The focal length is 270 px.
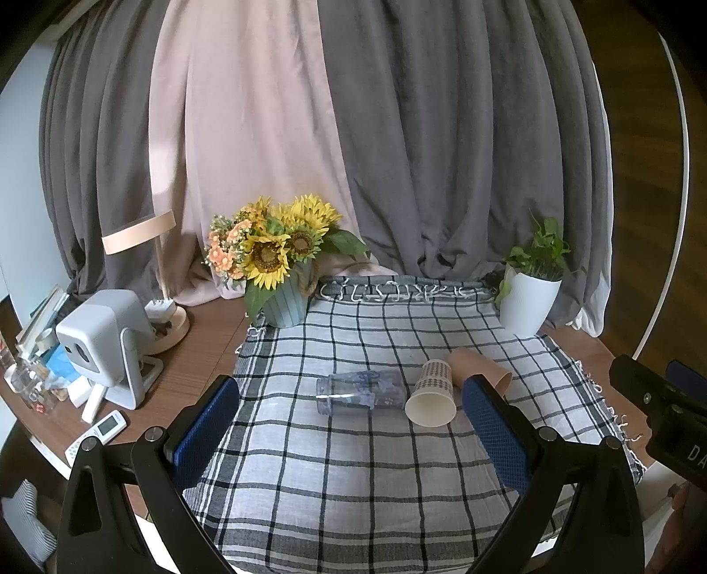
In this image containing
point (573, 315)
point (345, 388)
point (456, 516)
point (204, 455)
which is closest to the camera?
point (204, 455)

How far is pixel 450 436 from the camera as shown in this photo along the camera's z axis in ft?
1.124

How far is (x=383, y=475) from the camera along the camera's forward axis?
29.7 cm

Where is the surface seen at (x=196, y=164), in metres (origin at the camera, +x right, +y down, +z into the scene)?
(-0.357, -0.313, 0.498)

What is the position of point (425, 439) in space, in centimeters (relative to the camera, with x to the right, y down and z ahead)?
(10.7, 20.1, 34.3)

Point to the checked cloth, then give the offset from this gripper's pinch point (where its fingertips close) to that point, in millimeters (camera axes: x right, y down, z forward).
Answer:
[353,476], offset (4, 194, 166)

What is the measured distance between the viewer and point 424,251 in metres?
0.651

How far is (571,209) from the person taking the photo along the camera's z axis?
1.491ft

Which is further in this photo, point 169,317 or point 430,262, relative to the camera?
point 430,262

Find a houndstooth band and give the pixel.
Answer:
(433, 383)

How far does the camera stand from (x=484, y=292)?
673 millimetres

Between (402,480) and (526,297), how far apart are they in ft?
1.424

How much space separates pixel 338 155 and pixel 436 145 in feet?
0.761

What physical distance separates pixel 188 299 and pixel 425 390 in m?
0.666

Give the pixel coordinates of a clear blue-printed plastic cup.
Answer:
[360, 390]

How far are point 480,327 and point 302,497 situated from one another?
1.666 ft

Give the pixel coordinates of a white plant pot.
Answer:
(528, 300)

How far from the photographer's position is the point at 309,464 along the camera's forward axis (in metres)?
0.312

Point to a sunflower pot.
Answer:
(283, 261)

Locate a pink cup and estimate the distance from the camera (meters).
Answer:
[481, 364], 0.384 meters

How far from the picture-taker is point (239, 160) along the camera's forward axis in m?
0.512

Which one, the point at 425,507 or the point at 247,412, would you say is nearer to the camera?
the point at 425,507

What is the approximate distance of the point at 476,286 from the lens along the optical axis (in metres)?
0.679
